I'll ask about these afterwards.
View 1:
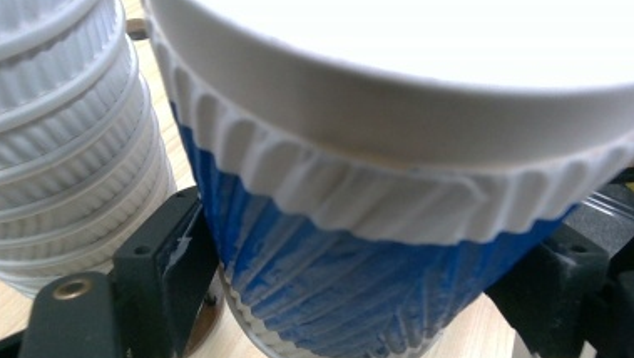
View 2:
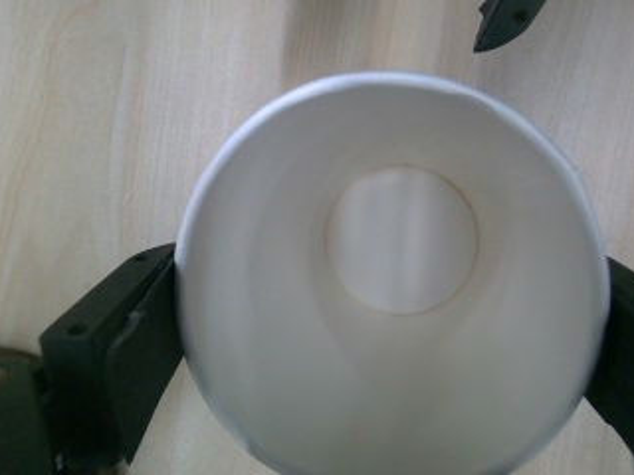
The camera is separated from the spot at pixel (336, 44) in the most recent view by 17 centimetres.
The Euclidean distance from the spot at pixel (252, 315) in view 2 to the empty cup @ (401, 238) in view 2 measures 6 centimetres.
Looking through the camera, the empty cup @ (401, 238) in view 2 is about 14 centimetres away.
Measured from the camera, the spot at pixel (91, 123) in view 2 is 17 centimetres away.
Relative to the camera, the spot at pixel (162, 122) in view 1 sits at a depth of 37 centimetres.
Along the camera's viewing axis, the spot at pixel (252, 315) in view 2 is 10 centimetres out.
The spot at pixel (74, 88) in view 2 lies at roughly 17 centimetres from the camera.
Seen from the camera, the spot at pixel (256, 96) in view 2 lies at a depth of 17 centimetres.
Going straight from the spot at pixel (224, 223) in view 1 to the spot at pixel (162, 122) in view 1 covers 34 centimetres.
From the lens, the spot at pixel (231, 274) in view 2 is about 9 centimetres away.
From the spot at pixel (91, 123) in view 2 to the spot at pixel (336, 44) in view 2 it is 10 centimetres.
